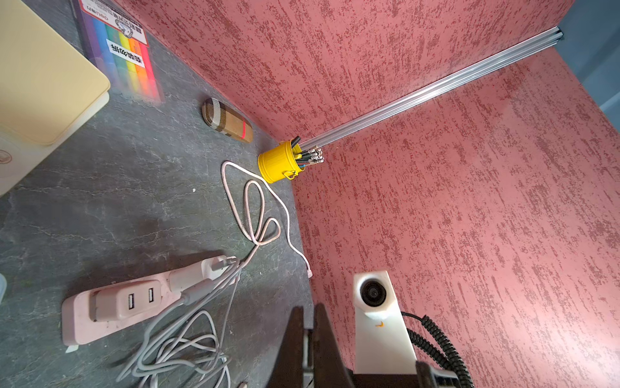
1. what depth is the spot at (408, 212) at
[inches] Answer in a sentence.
The spot at (408, 212) sits 29.3 in from the camera.
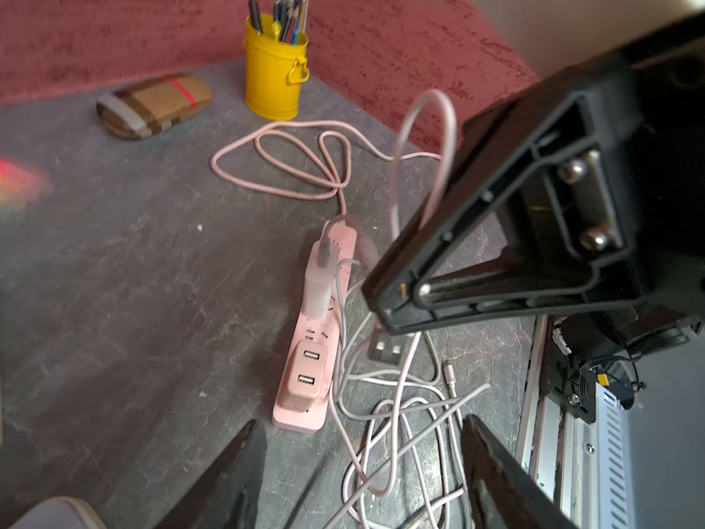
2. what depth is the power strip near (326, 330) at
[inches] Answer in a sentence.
The power strip near (326, 330) sits 11.8 in from the camera.
